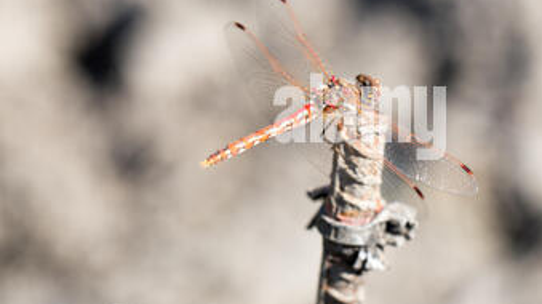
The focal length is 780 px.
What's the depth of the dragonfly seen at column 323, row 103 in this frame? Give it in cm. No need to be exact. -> Roughly 15 centimeters from the viewpoint.
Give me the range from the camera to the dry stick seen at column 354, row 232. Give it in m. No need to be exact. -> It's about 0.14 meters away.
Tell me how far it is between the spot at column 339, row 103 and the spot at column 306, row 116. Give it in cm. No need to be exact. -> About 1 centimeter.
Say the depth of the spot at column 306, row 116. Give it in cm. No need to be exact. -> About 15 centimeters.
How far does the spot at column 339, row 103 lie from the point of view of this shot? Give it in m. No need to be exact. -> 0.15 meters or so.
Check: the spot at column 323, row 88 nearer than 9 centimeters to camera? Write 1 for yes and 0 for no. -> 0
